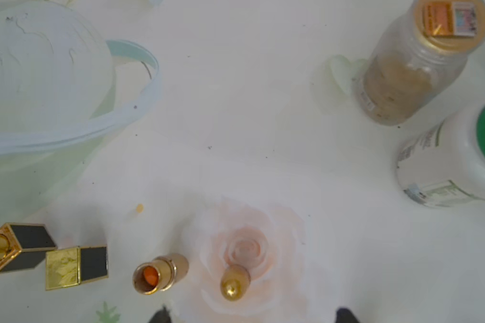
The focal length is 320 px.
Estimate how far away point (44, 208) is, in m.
0.26
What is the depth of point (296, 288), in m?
0.23
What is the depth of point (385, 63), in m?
0.20
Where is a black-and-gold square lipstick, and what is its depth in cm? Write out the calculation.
Position in the image: (16, 247)
Opposite edges: (1, 227), (8, 271)
Apparent size = sqrt((8 - 1)**2 + (271 - 227)**2) = 45 px
True size ~ 2.9 cm
Distance = focal length * true size / apparent size = 320 * 2.9 / 45 = 20.6 cm
